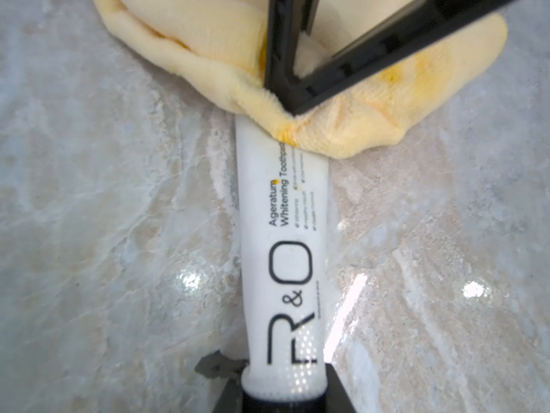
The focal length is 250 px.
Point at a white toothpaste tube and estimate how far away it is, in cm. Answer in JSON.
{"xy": [283, 173], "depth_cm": 9.8}
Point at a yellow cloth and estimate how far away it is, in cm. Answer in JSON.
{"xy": [202, 38], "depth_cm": 9.9}
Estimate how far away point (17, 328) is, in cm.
8.8
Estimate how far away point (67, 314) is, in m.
0.092
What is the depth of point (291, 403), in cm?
7.0
